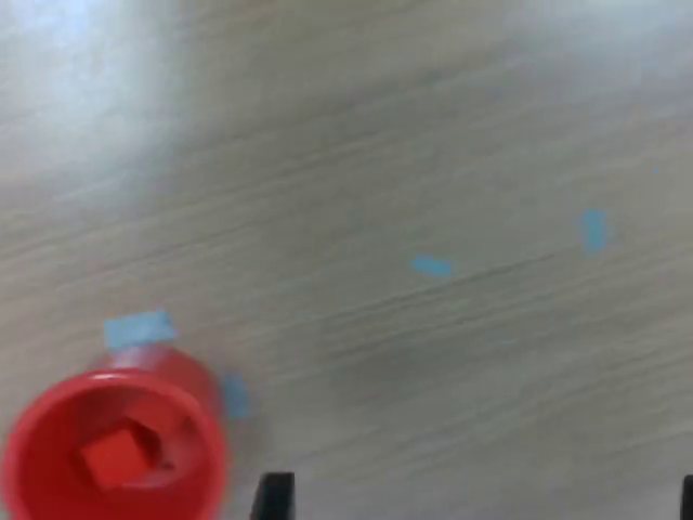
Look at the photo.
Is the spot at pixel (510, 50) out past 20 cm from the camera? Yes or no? yes
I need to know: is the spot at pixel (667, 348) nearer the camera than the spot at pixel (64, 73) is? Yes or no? no
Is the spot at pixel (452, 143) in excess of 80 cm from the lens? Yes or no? no
